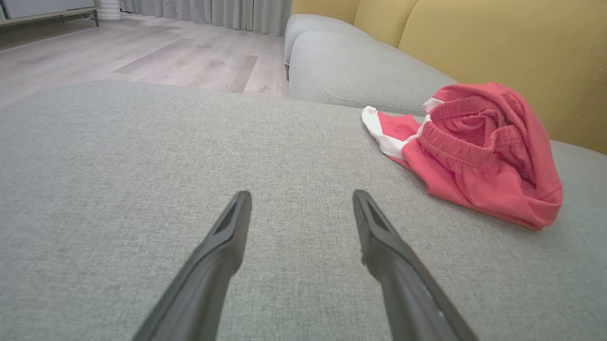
**The spot at pixel [294, 308]: less than 0.2 m from camera?**
Yes.

**hey which is further back, the spot at pixel [220, 31] or the spot at pixel [296, 319]
Tell me briefly.**
The spot at pixel [220, 31], I'd say.

**Which one is less deep in the scene, the spot at pixel [198, 228] or the spot at pixel [55, 56]? Tell me briefly.**
The spot at pixel [198, 228], by the look of it.

**Which has the larger distance to the camera, the spot at pixel [79, 47] or the spot at pixel [315, 33]? Answer in a sentence.**
The spot at pixel [79, 47] is farther.

**The spot at pixel [198, 228] to the spot at pixel [55, 56], how far? Tell me briefly.**
Close to 2.03 m.

